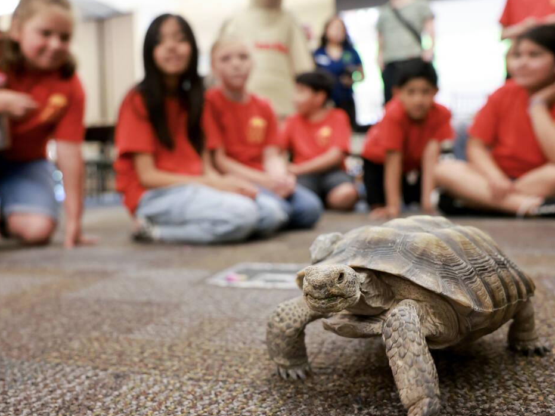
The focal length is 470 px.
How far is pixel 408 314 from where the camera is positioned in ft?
1.54

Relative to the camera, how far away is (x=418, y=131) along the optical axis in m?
2.56

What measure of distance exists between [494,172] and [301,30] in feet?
4.60

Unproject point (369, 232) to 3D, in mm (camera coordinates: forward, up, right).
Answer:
(577, -30, 115)

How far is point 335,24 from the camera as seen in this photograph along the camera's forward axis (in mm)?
3623

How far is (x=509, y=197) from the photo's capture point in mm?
2269

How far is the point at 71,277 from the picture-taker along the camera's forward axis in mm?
1241

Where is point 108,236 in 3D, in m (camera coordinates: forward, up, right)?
(2.07, -0.13, -0.74)

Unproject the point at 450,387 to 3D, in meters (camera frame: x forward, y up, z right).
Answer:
(0.54, -0.21, 0.20)

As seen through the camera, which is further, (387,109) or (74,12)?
(387,109)

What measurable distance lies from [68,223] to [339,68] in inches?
98.9

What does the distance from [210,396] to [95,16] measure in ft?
26.4

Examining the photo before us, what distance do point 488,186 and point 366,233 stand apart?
201 cm

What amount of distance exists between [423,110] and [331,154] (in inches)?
25.9

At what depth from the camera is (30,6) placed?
62.5 inches

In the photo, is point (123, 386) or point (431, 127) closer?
point (123, 386)

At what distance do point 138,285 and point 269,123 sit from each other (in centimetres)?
134

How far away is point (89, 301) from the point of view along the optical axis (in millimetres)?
996

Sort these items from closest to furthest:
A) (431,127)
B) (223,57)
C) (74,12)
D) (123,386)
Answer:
(123,386) → (74,12) → (223,57) → (431,127)

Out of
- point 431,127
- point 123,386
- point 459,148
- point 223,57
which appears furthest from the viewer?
point 459,148

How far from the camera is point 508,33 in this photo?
2504 millimetres

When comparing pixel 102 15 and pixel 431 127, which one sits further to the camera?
pixel 102 15

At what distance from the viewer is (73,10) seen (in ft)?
5.46
